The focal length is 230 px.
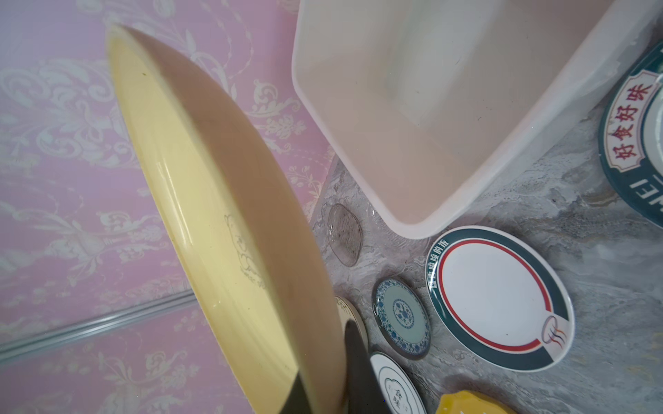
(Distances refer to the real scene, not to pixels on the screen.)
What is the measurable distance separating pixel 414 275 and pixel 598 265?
0.25m

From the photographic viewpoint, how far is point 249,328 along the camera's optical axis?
17.3 centimetres

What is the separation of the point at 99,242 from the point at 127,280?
170 mm

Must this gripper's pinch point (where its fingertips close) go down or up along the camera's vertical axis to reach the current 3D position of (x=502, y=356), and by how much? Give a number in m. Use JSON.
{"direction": "down", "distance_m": 0.147}

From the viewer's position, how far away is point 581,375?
0.856 ft

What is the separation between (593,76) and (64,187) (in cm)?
64.7

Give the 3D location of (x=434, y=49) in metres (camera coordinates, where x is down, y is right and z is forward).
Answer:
(-0.209, 0.147, 0.342)

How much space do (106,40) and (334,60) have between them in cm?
30.6

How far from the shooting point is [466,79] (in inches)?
12.37

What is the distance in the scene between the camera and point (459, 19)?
31.0cm

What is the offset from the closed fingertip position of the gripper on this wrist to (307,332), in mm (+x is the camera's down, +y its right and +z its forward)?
(-19, -6, -35)

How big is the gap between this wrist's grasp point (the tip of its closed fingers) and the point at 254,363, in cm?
11.0

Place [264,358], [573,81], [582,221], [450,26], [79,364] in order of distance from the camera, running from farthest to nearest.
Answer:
[79,364]
[450,26]
[582,221]
[264,358]
[573,81]

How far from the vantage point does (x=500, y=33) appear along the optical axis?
27.7 cm

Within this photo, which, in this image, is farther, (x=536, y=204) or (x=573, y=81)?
(x=536, y=204)

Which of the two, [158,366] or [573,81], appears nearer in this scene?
[573,81]

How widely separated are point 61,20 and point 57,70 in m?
0.06

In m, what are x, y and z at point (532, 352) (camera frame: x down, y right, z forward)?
(0.175, 0.246, 0.288)

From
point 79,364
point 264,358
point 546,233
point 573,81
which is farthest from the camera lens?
point 79,364

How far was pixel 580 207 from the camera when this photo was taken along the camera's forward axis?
24.5 centimetres

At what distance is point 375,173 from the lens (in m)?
0.27

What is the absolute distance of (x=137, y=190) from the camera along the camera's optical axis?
1.506 feet

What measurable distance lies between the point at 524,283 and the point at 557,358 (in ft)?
0.25

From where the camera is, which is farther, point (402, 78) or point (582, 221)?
point (402, 78)

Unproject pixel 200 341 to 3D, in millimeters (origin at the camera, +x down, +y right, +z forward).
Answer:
(408, -416, 726)

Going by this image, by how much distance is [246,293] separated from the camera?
170mm

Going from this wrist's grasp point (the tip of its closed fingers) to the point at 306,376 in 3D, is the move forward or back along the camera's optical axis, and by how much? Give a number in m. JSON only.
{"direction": "back", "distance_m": 0.038}
